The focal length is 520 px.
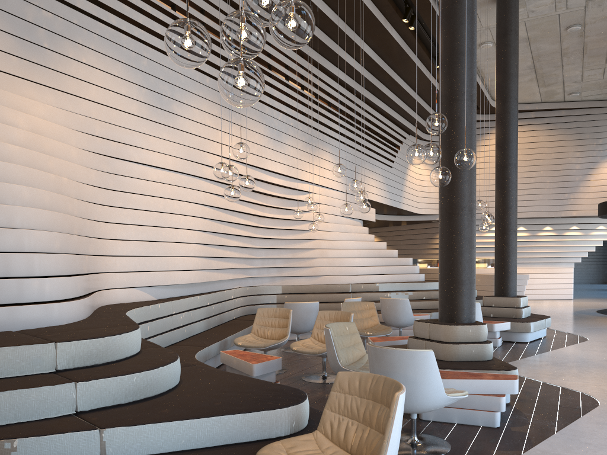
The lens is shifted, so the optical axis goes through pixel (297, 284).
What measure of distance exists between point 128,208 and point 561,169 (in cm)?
1456

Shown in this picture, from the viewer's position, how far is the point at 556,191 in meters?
16.2

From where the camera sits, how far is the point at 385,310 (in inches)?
336

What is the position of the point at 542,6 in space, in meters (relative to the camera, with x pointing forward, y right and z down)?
(9.60, 4.50, -5.10)

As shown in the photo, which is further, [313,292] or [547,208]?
[547,208]

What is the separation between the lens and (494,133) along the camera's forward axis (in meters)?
16.6

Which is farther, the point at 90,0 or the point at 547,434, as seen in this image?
the point at 90,0

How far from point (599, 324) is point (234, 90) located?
36.7 feet

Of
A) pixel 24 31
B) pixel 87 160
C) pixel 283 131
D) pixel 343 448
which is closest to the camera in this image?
pixel 343 448

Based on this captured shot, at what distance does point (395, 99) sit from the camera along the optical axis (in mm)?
13238

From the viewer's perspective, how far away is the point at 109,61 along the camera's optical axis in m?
5.67

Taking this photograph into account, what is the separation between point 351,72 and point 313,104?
1.77 meters

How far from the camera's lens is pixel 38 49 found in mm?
4927

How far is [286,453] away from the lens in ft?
8.76

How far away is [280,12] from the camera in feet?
6.02

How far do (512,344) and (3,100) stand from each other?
7625 millimetres

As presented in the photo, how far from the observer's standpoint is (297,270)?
10302 mm

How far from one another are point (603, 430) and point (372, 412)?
2561mm

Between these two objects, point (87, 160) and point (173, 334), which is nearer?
point (87, 160)

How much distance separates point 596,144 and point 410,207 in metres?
5.95

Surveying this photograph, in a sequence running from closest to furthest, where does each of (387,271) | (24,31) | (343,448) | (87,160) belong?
1. (343,448)
2. (24,31)
3. (87,160)
4. (387,271)

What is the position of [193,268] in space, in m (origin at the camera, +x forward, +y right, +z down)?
(7.05, -1.40, -0.21)

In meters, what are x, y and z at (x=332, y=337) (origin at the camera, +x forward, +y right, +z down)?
(4.71, 0.32, 0.48)
